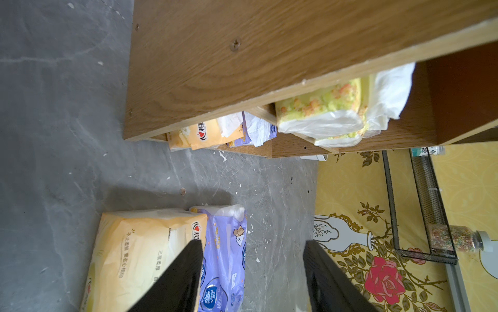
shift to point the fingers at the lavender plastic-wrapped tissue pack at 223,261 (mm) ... 36 left and 143 down
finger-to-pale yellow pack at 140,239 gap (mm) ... 120
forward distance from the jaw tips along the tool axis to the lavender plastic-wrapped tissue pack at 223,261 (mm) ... 85
